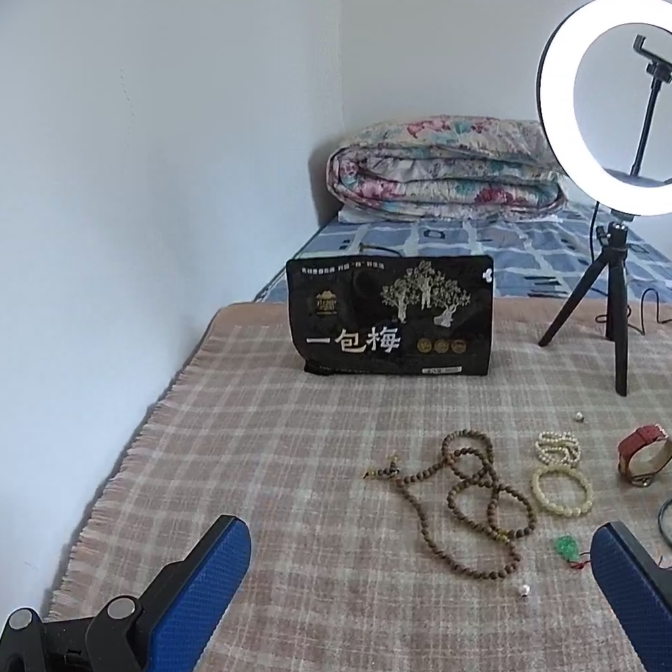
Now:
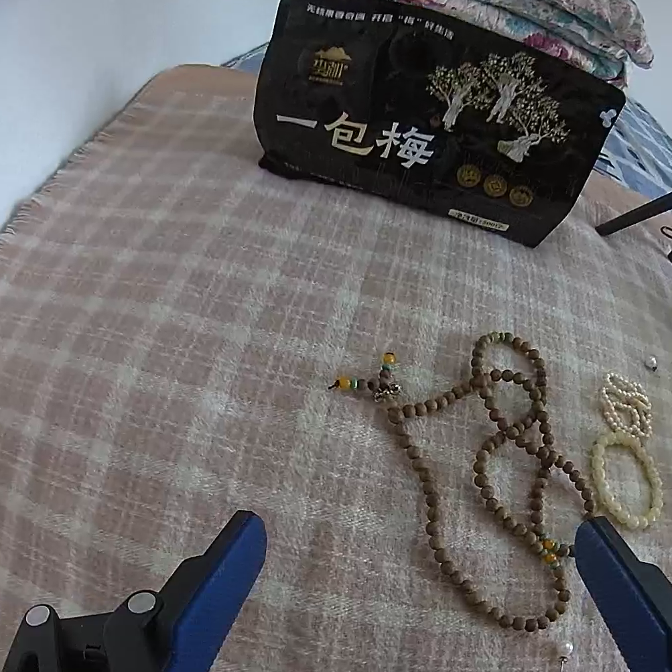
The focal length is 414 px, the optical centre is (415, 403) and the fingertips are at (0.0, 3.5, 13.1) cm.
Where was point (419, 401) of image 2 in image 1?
[413, 475]
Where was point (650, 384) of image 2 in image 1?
[580, 430]
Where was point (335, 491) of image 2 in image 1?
[371, 522]
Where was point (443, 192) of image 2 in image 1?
[414, 360]
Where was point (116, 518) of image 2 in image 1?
[254, 551]
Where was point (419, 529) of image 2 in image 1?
[419, 535]
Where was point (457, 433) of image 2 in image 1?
[437, 487]
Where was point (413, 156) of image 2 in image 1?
[389, 344]
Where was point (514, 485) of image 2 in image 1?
[475, 506]
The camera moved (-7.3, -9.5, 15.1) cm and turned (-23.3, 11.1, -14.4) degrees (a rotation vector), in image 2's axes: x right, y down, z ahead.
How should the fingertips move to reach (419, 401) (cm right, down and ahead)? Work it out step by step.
Match in image 1: (413, 475)
Lens distortion: small
Corrected for the turn = (413, 475) rotated by (23.3, -11.1, 14.4) degrees = (334, 292)
Parallax in y = 292 − 401 = -109 px
Pixels from centre = 292 − 403 = -111 px
Depth = (focal length × move down − pixels from centre × move ahead) ÷ parallax = (414 × (-9.5) − (-111) × 15.1) ÷ (-109) = (-3933 − (-1676.1)) ÷ (-109) = -2256.9 ÷ (-109) = 20.7 cm
Right of the camera = (x − centre x) × depth ÷ focal length = (419 − 415) × 20.7 ÷ 414 = 0.2 cm
Down from the camera = (y − centre y) × depth ÷ focal length = (401 − 403) × 20.7 ÷ 414 = -0.1 cm
From the fingertips = (right, down, depth) − fingertips = (0.2, -0.1, 20.7) − (0.0, 3.5, 13.1) = (0.2, -3.6, 7.6) cm
Between the fingers? no
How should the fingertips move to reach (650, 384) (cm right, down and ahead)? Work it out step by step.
Match in image 1: (580, 430)
Lens distortion: too large to triangulate
Depth by eye ≈ 27.1 cm
Right of the camera ≈ 17.3 cm
Down from the camera ≈ -1.4 cm
From the fingertips = (right, down, depth) − fingertips = (17.3, -1.4, 27.1) − (0.0, 3.5, 13.1) = (17.3, -4.9, 14.0) cm
Between the fingers? no
